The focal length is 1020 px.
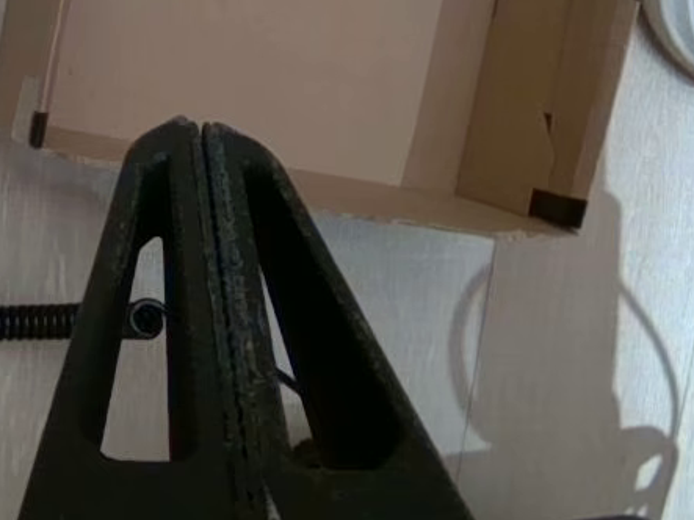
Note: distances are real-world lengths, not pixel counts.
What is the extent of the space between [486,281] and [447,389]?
3.40 inches

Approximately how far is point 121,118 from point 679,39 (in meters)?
0.439

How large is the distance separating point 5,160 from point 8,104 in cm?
6.0

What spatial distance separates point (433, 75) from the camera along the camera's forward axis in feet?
2.427

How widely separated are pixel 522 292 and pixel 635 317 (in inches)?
4.49

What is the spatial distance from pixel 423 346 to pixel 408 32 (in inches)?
9.13

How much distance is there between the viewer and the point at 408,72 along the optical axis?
72.9 centimetres

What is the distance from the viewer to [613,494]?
2.983 ft

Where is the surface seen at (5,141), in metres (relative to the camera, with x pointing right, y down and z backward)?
(-0.214, -0.073, -0.609)

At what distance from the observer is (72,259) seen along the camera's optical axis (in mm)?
648

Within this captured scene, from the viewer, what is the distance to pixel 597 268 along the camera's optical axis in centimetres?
85.9

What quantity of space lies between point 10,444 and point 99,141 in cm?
21.3

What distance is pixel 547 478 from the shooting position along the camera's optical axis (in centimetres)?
87.9

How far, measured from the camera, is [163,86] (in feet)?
2.117

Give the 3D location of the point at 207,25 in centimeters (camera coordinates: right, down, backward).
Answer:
(-9.2, -15.0, -65.0)

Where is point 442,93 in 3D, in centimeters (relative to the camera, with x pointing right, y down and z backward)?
(6.0, -11.7, -74.7)

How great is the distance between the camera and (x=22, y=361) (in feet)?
2.123

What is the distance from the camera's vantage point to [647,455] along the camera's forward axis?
0.928 m
